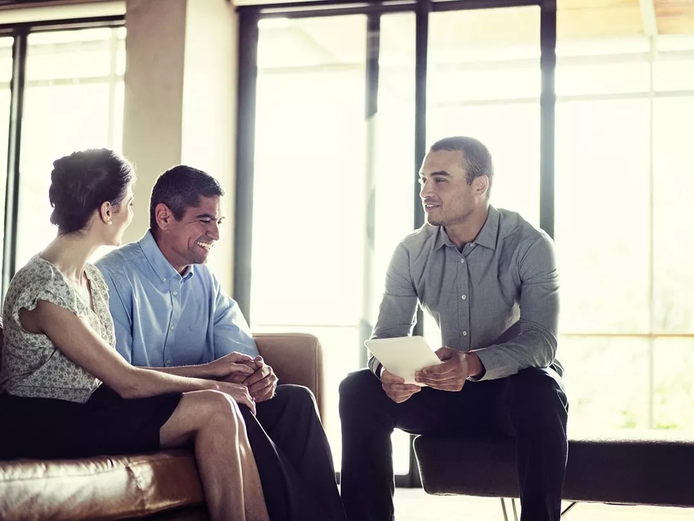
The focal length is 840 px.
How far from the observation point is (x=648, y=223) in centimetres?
573

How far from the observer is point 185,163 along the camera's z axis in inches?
150

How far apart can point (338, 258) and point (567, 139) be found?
2099 millimetres

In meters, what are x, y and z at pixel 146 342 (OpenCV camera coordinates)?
(-0.56, 0.23, 2.33)

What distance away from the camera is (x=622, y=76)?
18.6 ft

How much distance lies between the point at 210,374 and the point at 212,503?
0.40 metres

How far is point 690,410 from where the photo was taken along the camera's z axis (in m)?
5.77

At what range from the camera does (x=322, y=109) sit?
4.18 metres

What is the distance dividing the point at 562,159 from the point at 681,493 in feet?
10.9

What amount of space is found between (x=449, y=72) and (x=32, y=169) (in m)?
2.19

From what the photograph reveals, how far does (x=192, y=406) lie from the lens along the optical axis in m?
1.94

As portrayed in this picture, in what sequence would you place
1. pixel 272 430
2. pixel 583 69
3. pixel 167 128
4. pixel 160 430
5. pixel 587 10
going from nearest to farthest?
pixel 160 430 < pixel 272 430 < pixel 167 128 < pixel 587 10 < pixel 583 69

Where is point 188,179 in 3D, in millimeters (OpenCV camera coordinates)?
(-456, -234, 2416)

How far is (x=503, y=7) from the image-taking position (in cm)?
395

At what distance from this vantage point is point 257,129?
4.23m

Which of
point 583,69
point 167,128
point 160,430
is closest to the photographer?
point 160,430

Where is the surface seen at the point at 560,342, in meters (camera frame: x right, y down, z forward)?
(0.67, 0.26, 2.61)

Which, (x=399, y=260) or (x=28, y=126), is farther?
(x=28, y=126)

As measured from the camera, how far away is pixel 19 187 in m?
4.31

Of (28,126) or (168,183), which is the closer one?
(168,183)

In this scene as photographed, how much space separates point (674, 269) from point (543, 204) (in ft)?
8.05

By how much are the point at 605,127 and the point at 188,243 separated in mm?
3933

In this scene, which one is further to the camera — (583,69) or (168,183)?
(583,69)
